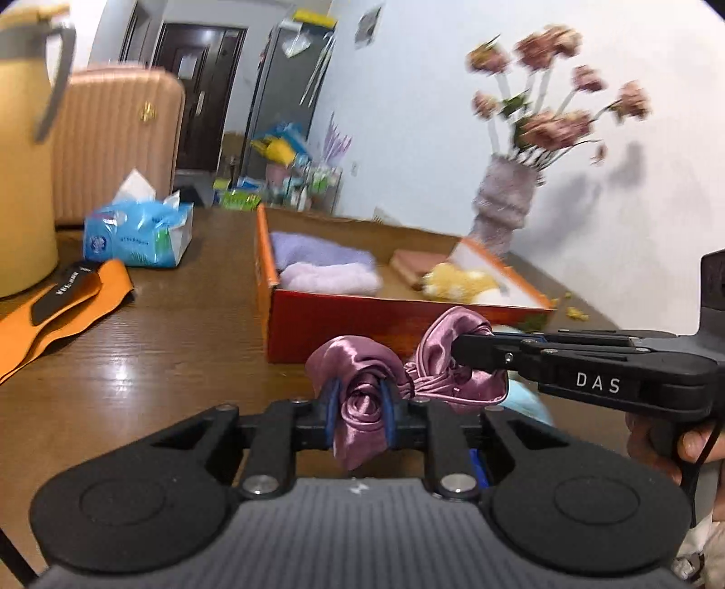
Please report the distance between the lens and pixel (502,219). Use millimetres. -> 683
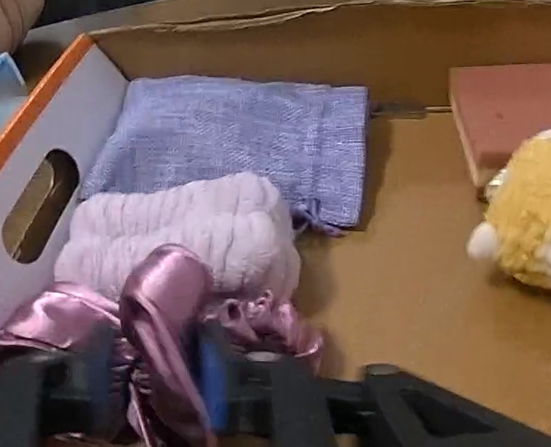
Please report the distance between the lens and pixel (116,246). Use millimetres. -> 211
